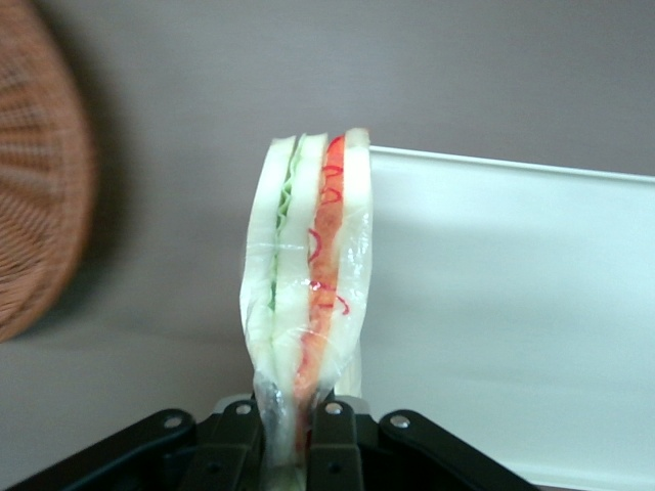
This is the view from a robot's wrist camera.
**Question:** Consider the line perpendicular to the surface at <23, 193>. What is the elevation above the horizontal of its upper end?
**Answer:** 88 deg

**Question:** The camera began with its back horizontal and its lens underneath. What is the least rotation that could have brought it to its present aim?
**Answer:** 14 deg

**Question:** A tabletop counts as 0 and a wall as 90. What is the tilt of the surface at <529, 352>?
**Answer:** 0 deg

